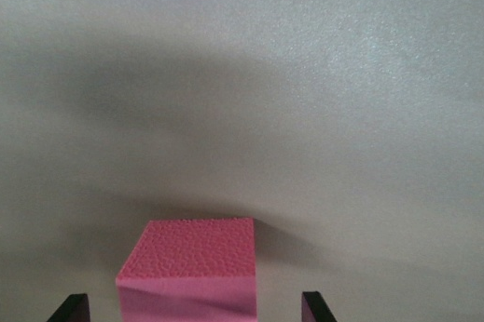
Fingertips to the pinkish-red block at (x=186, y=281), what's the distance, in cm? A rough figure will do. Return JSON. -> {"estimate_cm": 2}
